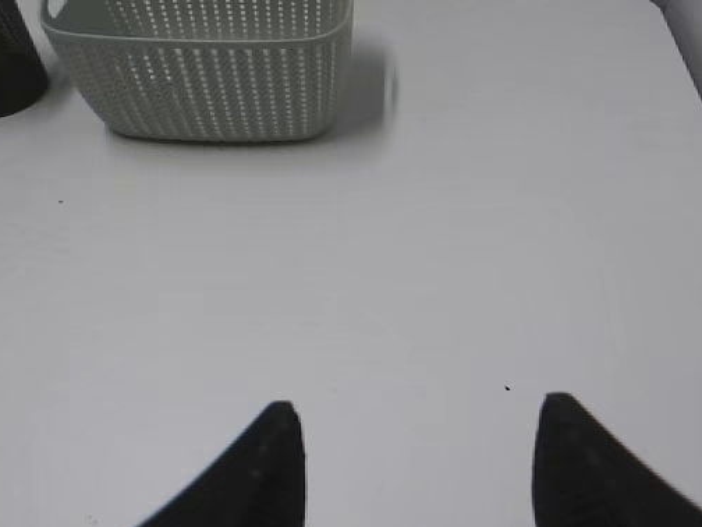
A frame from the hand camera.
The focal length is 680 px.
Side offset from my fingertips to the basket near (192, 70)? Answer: 14 cm to the left, roughly.
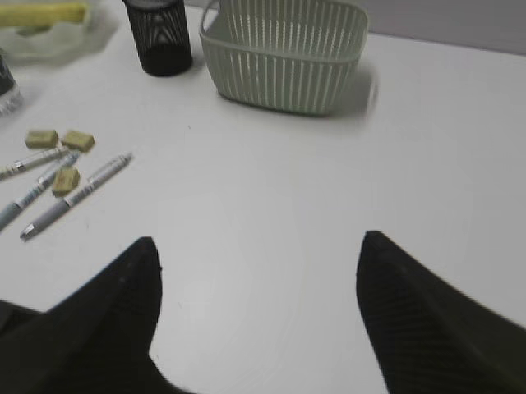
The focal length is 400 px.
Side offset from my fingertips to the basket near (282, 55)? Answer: 3 cm to the right, roughly.
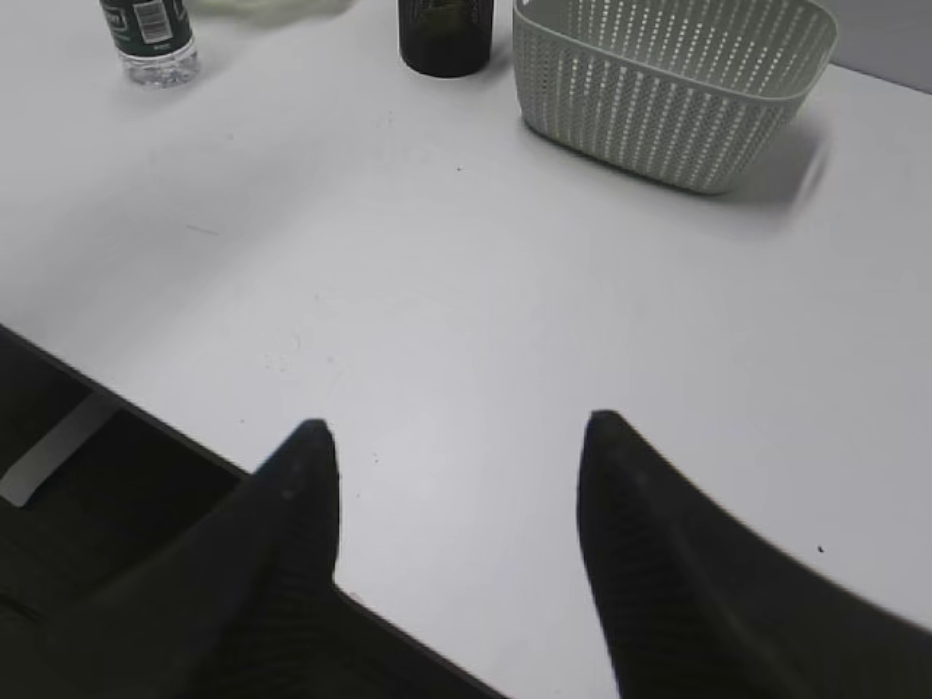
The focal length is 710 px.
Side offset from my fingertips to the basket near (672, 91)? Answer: 14 cm to the right, roughly.
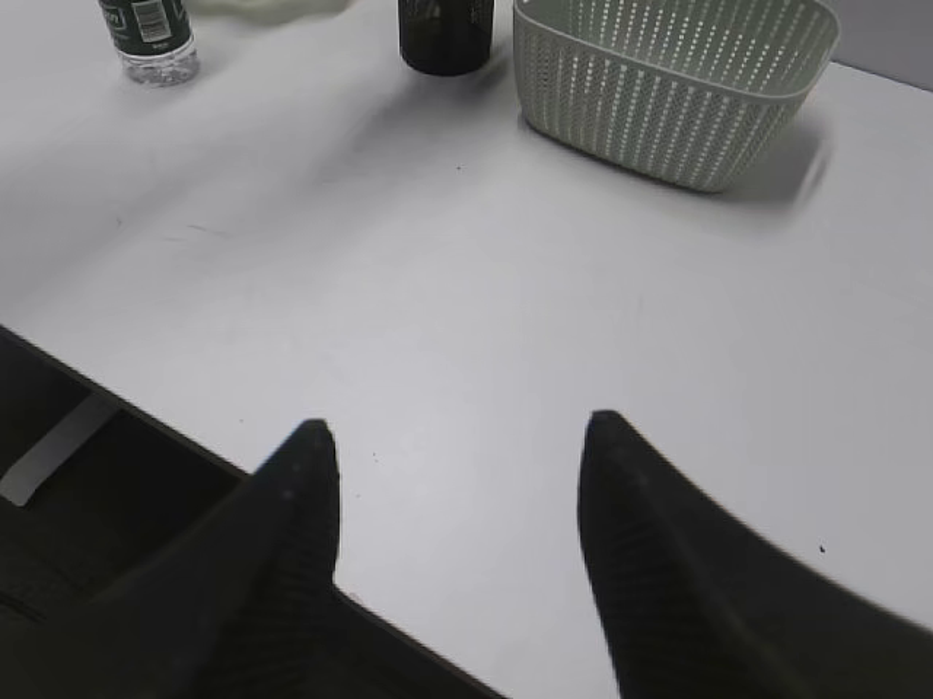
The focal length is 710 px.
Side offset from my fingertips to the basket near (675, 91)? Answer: 14 cm to the right, roughly.
